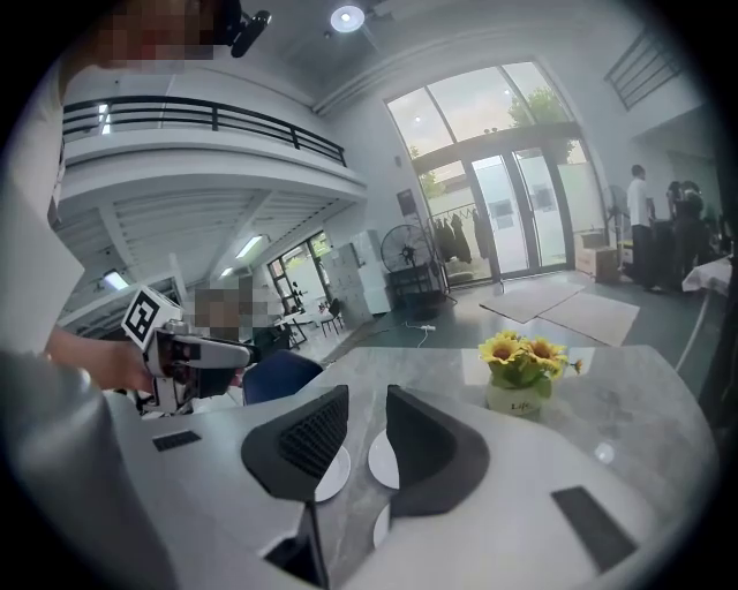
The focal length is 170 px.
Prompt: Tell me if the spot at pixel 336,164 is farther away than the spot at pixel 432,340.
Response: Yes.

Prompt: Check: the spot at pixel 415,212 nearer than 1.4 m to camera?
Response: No.

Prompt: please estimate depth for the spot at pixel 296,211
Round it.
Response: 3.3 m or so.

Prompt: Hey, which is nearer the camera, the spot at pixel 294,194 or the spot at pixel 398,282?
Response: It's the spot at pixel 294,194.

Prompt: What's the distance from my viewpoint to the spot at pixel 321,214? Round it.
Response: 3.8 m, roughly.

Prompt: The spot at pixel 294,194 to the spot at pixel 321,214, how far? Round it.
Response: roughly 1.3 m

